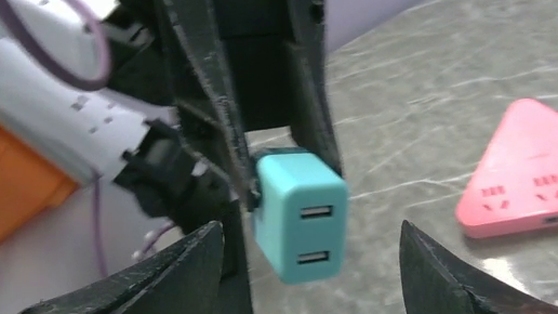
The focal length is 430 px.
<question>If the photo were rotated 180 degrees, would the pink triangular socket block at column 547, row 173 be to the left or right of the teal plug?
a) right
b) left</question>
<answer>b</answer>
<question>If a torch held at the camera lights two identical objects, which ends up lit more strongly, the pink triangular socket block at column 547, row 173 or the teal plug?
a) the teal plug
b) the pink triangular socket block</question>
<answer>a</answer>
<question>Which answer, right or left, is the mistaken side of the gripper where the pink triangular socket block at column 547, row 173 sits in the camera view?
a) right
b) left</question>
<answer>b</answer>
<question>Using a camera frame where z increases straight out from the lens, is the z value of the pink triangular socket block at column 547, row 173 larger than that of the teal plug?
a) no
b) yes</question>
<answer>b</answer>
